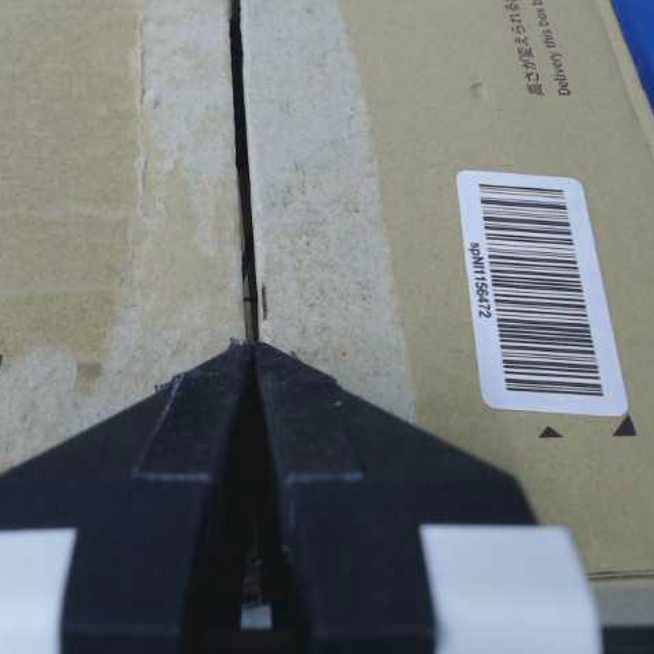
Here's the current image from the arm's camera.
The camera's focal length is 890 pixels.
Question: Edge to edge, how wide is the white barcode label at (538,288)? I need it in m. Answer in JSON.
Answer: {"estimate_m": 0.029}

Question: Looking at this photo, what's the depth of the white barcode label at (538,288)? I need it in m. Answer in JSON.
Answer: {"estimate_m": 0.187}

